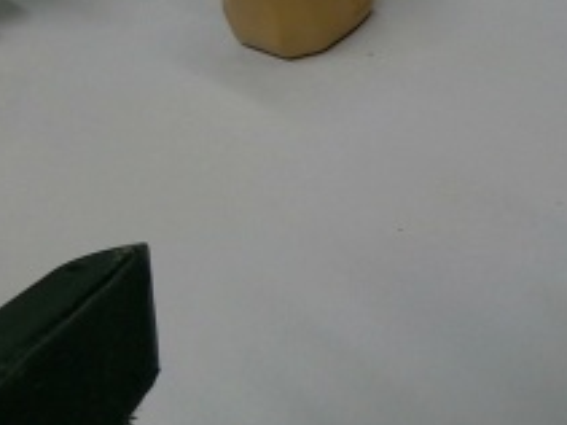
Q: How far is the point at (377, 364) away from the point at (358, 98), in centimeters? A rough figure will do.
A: 15 cm
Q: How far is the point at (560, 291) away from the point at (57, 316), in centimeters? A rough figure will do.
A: 16 cm
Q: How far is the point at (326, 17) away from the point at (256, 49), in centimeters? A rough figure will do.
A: 5 cm
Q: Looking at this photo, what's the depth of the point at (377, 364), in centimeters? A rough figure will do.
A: 18 cm
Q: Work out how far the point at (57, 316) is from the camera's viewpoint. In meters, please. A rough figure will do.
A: 0.07 m
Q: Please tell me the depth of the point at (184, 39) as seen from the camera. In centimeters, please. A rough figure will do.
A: 37 cm
